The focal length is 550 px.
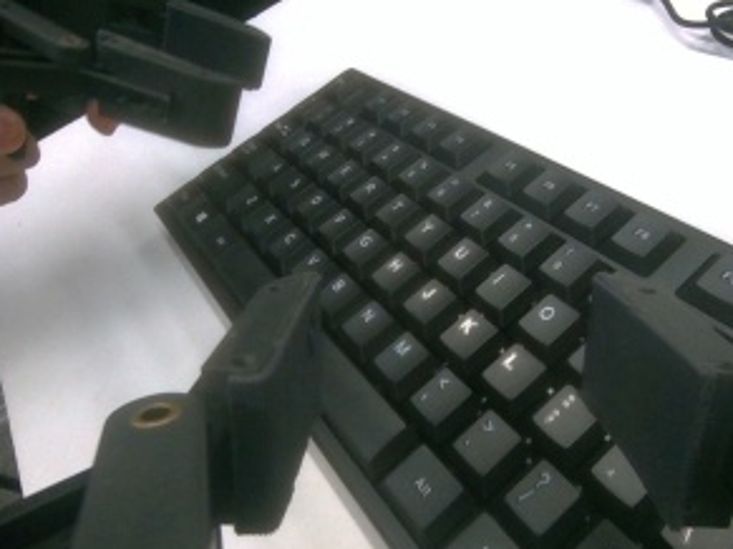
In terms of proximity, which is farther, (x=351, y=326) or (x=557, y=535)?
(x=351, y=326)

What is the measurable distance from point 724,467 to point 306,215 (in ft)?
0.584

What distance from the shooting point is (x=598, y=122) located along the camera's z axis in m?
0.234

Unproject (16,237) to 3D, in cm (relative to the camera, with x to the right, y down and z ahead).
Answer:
(-20.2, -2.1, 33.1)

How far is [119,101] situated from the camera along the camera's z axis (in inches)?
6.70

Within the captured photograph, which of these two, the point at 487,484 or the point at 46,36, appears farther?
the point at 46,36

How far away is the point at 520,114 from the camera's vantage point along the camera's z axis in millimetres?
255

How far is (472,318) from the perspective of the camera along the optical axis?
16.4 cm

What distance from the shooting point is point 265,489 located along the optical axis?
0.073 meters

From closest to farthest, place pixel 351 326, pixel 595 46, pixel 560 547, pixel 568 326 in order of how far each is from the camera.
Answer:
pixel 560 547 < pixel 568 326 < pixel 351 326 < pixel 595 46

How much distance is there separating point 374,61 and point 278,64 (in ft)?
0.251

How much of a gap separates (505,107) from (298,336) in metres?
0.215

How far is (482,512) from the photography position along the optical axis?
129mm

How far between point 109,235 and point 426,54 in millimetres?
205

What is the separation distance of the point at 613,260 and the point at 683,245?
0.067ft

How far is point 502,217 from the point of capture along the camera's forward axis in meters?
0.185

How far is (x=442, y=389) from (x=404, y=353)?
18mm

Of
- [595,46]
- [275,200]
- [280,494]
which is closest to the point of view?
[280,494]

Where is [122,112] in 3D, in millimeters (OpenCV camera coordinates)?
(-74, -49, 172)

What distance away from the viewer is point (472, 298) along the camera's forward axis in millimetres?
172

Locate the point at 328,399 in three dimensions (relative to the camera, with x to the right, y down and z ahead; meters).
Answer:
(-0.011, 0.038, 0.166)

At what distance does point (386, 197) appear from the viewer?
21.6 centimetres

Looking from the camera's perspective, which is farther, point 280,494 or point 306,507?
point 306,507
